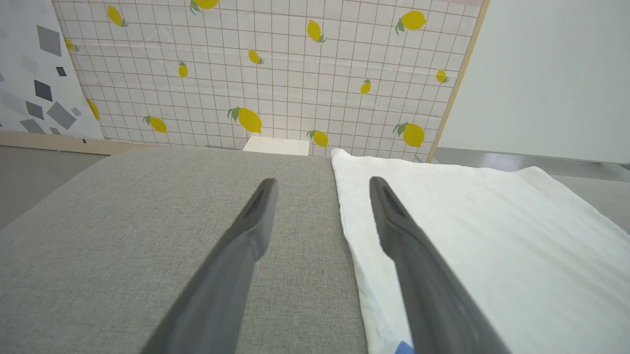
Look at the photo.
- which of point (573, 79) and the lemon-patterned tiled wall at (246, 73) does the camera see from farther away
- point (573, 79)
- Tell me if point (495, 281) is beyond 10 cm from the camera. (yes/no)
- yes
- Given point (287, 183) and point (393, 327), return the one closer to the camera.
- point (393, 327)
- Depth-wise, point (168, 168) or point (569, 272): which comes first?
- point (569, 272)
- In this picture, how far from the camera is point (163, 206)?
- about 26.6 cm
